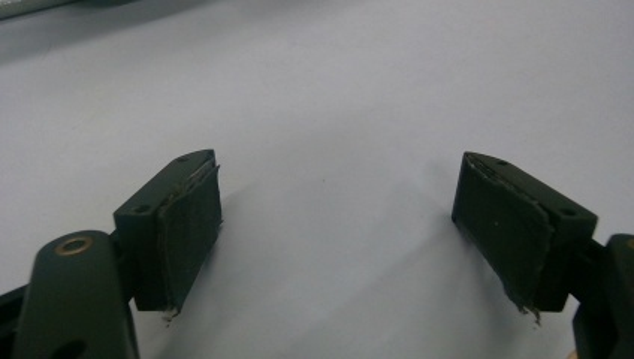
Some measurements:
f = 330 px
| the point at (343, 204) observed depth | 4.3 inches. |
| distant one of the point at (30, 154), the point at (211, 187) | The point at (30, 154). |
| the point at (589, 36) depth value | 6.6 inches. |
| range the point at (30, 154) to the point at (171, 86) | 2.2 inches. |
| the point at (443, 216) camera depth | 4.2 inches. |
